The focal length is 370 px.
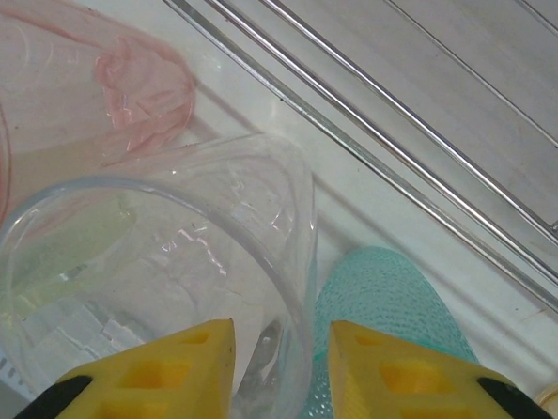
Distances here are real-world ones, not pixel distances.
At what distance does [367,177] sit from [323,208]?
0.100 ft

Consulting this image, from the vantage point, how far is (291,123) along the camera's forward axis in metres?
0.200

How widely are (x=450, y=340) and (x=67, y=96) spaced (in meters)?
0.145

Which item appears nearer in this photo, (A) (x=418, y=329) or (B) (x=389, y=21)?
(A) (x=418, y=329)

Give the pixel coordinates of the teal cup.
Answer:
[381, 299]

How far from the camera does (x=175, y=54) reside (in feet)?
0.648

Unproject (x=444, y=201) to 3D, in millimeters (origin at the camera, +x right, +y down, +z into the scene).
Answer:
(90, -4, 200)

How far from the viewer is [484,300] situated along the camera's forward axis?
0.216 m

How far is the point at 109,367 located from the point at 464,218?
190mm

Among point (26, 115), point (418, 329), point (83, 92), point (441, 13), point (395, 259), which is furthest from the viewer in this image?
point (395, 259)

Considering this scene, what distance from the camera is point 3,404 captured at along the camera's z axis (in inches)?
13.20

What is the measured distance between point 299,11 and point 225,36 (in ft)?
0.131

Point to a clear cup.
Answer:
(118, 289)

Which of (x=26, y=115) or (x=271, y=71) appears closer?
(x=26, y=115)

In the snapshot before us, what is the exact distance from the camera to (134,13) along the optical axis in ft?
0.640

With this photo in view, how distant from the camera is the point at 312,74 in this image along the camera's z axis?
190 mm

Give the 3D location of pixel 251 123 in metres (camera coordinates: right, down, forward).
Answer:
(-0.015, -0.048, 0.204)

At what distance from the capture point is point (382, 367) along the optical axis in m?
0.070

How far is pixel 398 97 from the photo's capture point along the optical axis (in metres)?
0.186
